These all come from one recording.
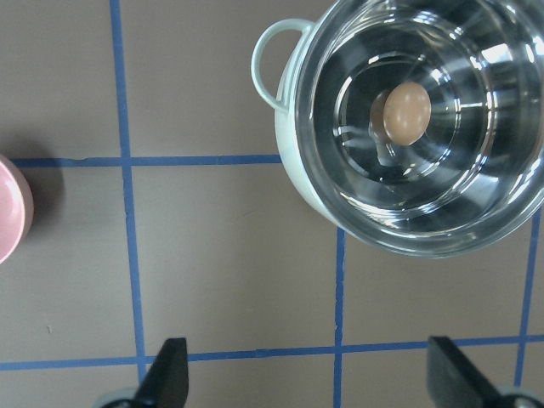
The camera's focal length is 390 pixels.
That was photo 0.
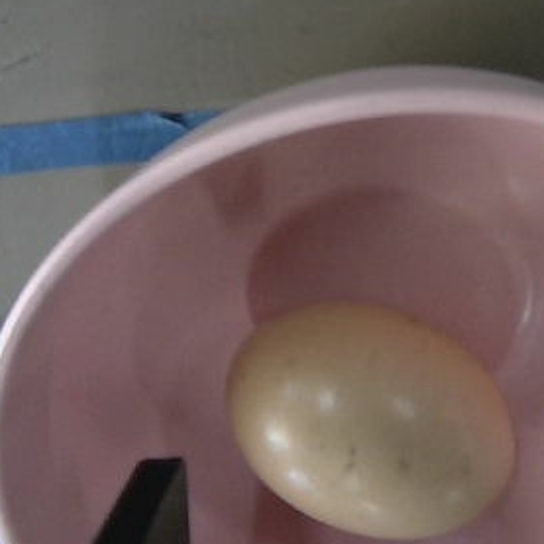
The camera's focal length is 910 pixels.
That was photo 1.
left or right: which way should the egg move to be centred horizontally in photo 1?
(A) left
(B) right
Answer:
(A) left
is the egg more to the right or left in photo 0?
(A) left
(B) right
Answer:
(B) right
